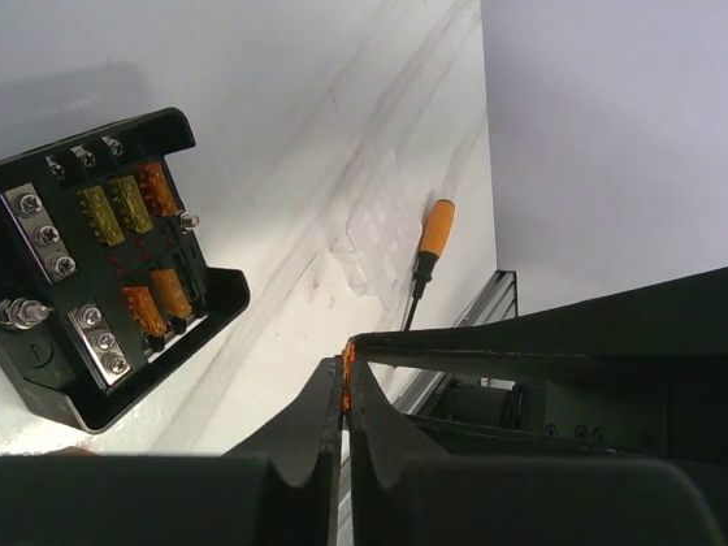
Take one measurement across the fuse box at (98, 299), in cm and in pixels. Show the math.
Physical size ≈ 8.6 cm
Edges: (43, 147), (136, 403)
Apparent size = sqrt((136 - 43)^2 + (403 - 147)^2) = 272 px
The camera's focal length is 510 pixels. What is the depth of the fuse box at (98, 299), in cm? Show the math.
Distance = focal length * physical size / apparent size = 510 * 8.6 / 272 = 16.1 cm
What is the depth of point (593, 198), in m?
0.62
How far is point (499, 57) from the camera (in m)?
0.59
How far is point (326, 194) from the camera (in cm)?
32.5
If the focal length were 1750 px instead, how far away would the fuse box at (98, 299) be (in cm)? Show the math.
Distance = focal length * physical size / apparent size = 1750 * 8.6 / 272 = 55.3 cm
